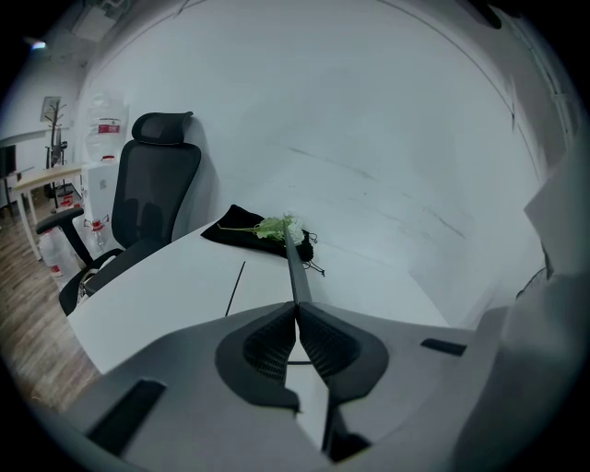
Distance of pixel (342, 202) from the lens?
51.0 cm, roughly.
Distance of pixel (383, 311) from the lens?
30.6 cm, roughly.
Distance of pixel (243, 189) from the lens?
52.9 cm, roughly.
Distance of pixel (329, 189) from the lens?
49.8 cm, roughly.
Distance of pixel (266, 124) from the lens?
42.9 cm, roughly.
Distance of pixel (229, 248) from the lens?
34.7 cm, roughly.
